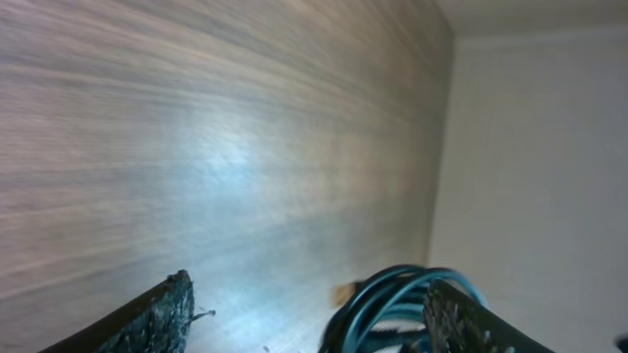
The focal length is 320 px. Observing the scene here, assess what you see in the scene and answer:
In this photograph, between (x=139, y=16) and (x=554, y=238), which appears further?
(x=554, y=238)

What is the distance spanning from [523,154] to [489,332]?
2.746 feet

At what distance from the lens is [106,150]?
7.16 inches

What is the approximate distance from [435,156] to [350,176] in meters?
0.438

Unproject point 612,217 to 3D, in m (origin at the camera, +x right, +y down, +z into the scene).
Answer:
(0.639, 0.088, 0.681)

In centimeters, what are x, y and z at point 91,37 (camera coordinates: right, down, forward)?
(-11.8, -7.4, 16.9)

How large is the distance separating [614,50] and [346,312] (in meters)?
0.852

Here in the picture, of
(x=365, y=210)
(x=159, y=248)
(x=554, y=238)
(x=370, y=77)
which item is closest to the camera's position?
(x=159, y=248)

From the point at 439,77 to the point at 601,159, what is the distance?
15.10 inches

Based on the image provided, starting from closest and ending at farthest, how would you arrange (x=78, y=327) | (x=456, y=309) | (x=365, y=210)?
(x=456, y=309), (x=78, y=327), (x=365, y=210)

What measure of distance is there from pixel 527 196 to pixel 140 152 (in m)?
0.835

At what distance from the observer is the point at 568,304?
0.729 meters

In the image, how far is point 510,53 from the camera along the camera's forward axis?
76.0 cm

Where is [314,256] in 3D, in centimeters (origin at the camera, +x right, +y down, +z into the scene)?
(0.0, 9.5, 38.5)

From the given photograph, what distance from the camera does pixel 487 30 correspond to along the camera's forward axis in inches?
29.23

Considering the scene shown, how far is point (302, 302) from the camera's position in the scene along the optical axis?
378mm

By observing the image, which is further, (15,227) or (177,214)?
(177,214)

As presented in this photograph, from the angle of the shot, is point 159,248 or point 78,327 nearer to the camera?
point 78,327

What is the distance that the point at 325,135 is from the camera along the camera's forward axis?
0.371 m

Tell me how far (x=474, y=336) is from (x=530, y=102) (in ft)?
2.778

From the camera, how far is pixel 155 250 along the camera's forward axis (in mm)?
215

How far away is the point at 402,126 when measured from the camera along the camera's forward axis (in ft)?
1.875

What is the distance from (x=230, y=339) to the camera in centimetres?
28.6
